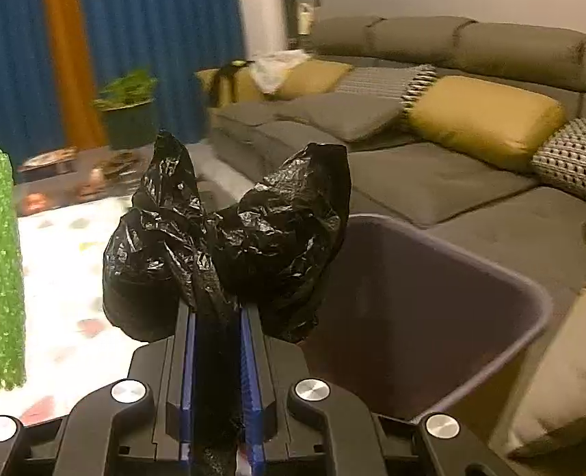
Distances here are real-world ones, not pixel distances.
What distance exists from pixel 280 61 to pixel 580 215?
2.107m

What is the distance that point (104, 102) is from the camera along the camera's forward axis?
131.1cm

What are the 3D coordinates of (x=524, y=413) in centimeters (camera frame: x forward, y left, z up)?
(42.5, -28.8, -21.2)

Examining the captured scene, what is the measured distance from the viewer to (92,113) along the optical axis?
9.461ft

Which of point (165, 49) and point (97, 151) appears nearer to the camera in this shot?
point (97, 151)

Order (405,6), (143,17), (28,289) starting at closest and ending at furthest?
(28,289), (405,6), (143,17)

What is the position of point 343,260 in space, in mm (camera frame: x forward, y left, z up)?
(414, -50, -22)

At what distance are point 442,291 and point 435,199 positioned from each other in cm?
92.2

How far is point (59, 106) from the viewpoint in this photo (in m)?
2.735

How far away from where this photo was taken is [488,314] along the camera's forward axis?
299 mm

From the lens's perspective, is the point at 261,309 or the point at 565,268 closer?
the point at 261,309

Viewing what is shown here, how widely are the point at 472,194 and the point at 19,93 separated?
304.5 cm

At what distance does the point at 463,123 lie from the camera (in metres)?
1.466

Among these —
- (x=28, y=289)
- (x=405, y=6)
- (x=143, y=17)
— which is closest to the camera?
(x=28, y=289)

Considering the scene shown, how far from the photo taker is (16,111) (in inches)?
101.24

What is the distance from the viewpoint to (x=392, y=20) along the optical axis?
2118 mm

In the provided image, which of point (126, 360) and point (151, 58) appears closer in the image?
point (126, 360)

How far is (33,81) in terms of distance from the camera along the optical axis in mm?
2560

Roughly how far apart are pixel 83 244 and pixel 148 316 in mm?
446

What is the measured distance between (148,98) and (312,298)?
1.428m

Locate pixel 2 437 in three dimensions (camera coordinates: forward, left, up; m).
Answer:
(0.057, 0.051, -0.038)

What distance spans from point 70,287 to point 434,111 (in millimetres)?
1555

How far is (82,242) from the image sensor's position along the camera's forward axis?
51.1cm
